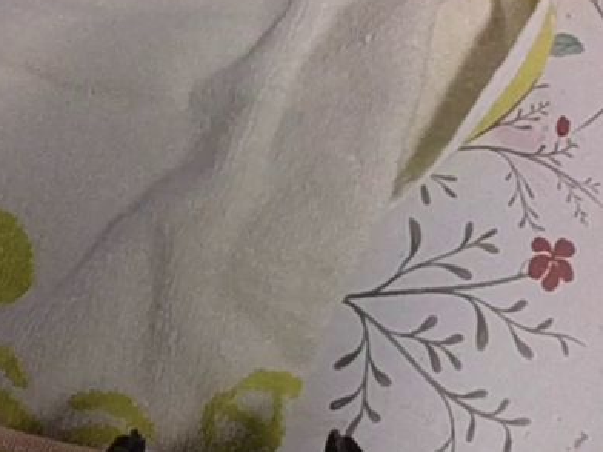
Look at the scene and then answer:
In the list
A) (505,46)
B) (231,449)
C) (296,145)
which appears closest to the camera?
(231,449)

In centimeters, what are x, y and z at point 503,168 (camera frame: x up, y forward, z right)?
(1.7, 15.8, 6.4)

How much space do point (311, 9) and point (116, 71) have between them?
0.07 meters

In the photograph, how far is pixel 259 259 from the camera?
127 mm

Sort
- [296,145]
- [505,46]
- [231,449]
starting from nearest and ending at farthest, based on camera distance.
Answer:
[231,449] < [296,145] < [505,46]

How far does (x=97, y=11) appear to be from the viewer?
16.1 centimetres

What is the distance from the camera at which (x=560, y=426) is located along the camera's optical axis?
0.14 m

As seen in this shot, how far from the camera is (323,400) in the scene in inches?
5.28

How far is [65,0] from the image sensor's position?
0.531 ft

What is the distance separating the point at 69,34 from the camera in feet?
0.52

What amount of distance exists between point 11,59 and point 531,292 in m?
0.18

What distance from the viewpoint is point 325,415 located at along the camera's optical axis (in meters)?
0.13

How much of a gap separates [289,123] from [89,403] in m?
0.09

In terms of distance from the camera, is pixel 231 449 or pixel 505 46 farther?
pixel 505 46

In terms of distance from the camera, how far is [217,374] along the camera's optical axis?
0.12 meters

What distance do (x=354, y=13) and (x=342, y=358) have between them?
0.11 metres

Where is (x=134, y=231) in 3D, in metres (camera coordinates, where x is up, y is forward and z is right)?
(-0.002, 0.131, -0.043)

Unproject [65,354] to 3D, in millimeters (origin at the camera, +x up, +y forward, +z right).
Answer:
(-34, 122, -59)

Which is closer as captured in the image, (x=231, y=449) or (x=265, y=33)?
(x=231, y=449)

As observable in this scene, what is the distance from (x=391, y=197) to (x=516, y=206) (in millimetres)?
42

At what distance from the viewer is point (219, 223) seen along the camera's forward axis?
5.06 inches

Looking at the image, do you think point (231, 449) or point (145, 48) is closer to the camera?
point (231, 449)
